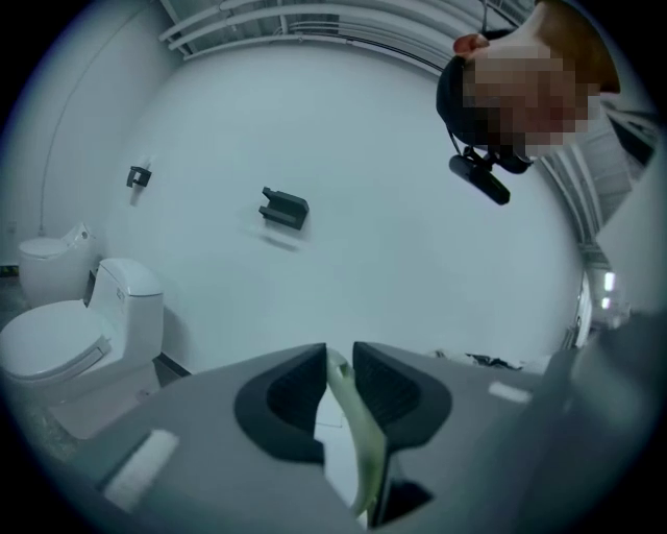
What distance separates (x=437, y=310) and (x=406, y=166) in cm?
70.4

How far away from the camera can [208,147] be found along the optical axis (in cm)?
58.5

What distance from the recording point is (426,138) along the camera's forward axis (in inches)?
25.23

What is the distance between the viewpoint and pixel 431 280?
0.652 m

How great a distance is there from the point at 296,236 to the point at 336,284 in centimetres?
25.5

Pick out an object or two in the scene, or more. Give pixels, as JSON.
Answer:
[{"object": "handle", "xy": [352, 417]}]

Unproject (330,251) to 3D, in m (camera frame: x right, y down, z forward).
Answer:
(-0.022, -0.061, 0.630)

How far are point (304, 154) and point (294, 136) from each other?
0.133 metres

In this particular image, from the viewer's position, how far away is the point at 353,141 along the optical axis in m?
0.623

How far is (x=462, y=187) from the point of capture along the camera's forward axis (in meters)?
0.655

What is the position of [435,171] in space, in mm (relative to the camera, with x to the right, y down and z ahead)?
(500, -485, 646)

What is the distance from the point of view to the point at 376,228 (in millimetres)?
636

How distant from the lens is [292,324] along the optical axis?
62.7 centimetres

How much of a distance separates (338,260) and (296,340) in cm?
39.0

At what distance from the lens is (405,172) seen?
0.638 m
